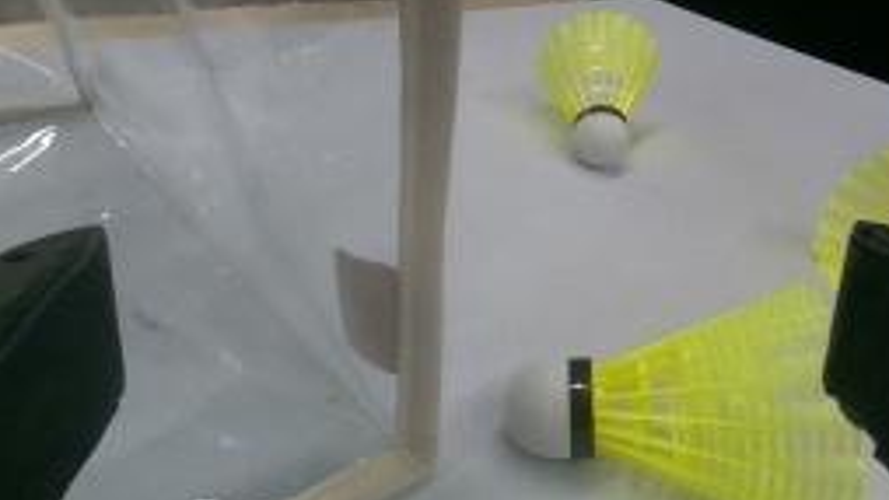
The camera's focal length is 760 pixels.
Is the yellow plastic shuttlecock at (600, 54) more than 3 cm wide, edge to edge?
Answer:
Yes
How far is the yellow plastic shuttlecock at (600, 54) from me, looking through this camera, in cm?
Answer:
39 cm
